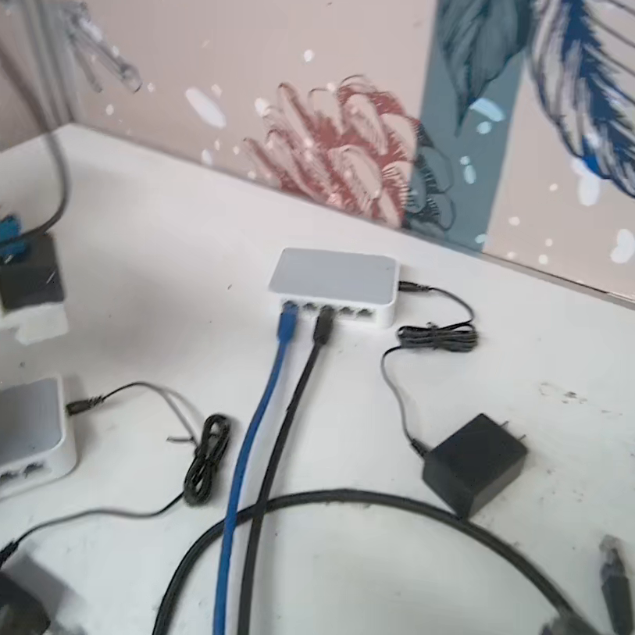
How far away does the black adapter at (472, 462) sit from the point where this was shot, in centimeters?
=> About 29.6 cm.
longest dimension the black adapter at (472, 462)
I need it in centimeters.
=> Roughly 5.4 cm.
